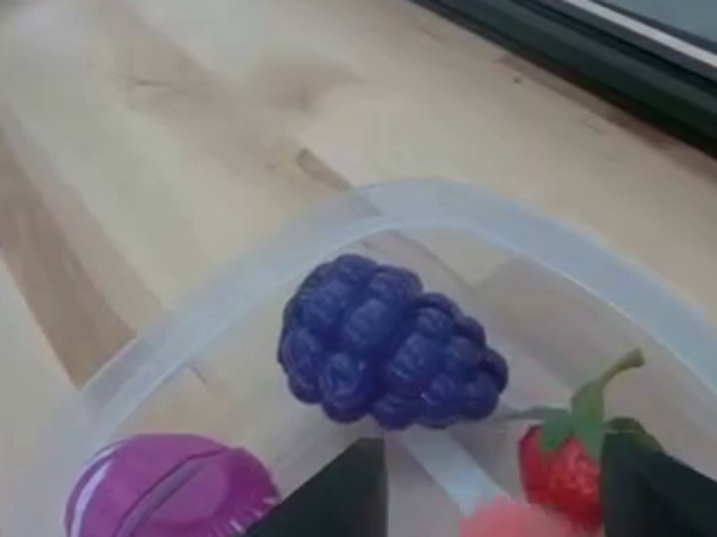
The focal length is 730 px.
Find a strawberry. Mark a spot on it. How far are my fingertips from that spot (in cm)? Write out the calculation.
Where the fingertips would meet: pixel (497, 463), depth ≈ 10.9 cm
Strawberry: pixel (560, 447), depth ≈ 18.0 cm
Forward = object depth - fingertip depth = 18.0 - 10.9 = 7.1 cm
Right of the fingertips ≈ 2.3 cm
Down from the fingertips ≈ 0.8 cm
Distance = sqrt(forward^2 + right^2 + down^2) = sqrt(7.1^2 + 2.3^2 + 0.8^2) = 7.5 cm
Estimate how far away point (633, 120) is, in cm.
27.7
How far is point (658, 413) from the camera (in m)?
0.209
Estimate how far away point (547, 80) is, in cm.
30.0
